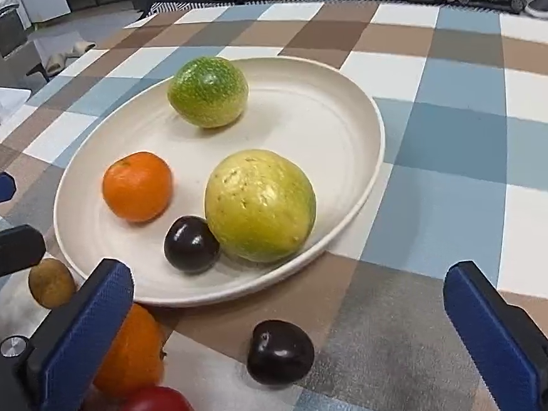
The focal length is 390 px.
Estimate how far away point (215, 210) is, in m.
0.169
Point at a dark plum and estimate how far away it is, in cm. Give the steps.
Pixel: (191, 244)
Edge pixels: (171, 226), (211, 265)
Size in pixels = √((211 - 171)² + (265 - 226)²) = 56 px
Actual size ≈ 2.8 cm
Depth = focal length × actual size / size in pixels = 390 × 2.8 / 56 = 19.5 cm
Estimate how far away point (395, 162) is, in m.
0.226
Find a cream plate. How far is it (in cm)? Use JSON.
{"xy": [334, 116], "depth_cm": 26.1}
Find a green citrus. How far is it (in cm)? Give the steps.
Pixel: (208, 92)
Edge pixels: (179, 68), (240, 116)
Size in pixels = √((240 - 179)² + (116 - 68)²) = 78 px
Actual size ≈ 5.5 cm
Depth = focal length × actual size / size in pixels = 390 × 5.5 / 78 = 27.5 cm
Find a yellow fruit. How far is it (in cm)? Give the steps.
Pixel: (260, 207)
Edge pixels: (205, 190), (314, 222)
Size in pixels = √((314 - 205)² + (222 - 190)²) = 114 px
Actual size ≈ 5.2 cm
Depth = focal length × actual size / size in pixels = 390 × 5.2 / 114 = 17.8 cm
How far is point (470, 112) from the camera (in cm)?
24.7
